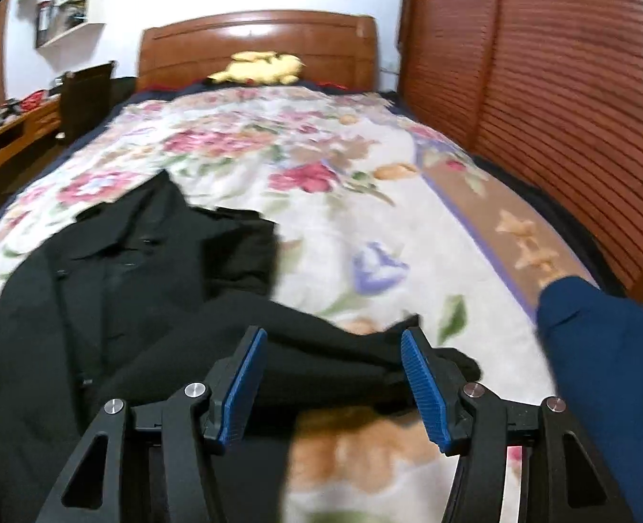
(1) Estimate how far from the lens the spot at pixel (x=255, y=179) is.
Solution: 549 millimetres.
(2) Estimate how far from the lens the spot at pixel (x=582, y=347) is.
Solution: 196 millimetres.
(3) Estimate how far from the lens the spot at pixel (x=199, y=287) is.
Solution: 297 millimetres.
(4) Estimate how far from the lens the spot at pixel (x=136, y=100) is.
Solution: 1288 millimetres.
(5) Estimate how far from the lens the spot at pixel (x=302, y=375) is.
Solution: 194 millimetres.
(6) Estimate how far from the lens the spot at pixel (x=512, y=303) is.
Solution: 288 millimetres.
